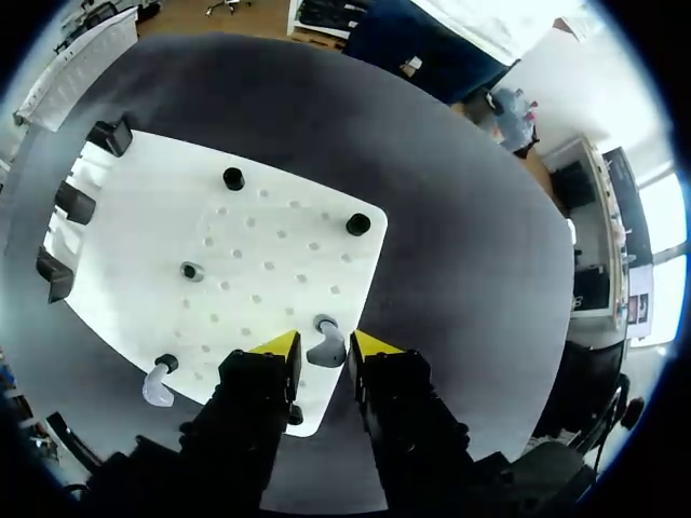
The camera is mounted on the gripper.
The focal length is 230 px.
### Which is nearer in depth, the surface at 215,382 or the surface at 384,234?
the surface at 215,382

### depth of the surface at 258,304
approximately 12.1 cm

### distance the surface at 258,304 and the surface at 384,234
approximately 9.2 cm

### Determine whether the surface at 216,151 is positioned at a distance of less than 20 cm from the camera. (yes/no)
yes

### how far away is the surface at 303,316 from the surface at 216,151
approximately 12.3 cm

### Tell me the distance from the viewpoint to the surface at 308,188.
approximately 13.9 cm

### Report the depth value at the surface at 303,316.
approximately 12.5 cm

### Report the depth value at the surface at 188,232.
approximately 11.9 cm

